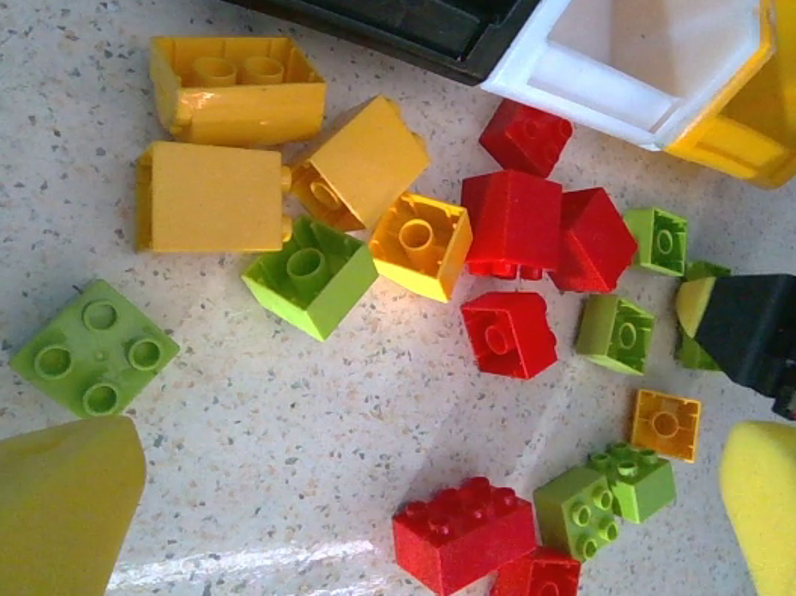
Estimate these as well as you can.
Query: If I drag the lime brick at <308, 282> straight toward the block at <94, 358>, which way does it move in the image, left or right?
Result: Left
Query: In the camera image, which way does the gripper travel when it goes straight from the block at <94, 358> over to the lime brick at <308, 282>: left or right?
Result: Right
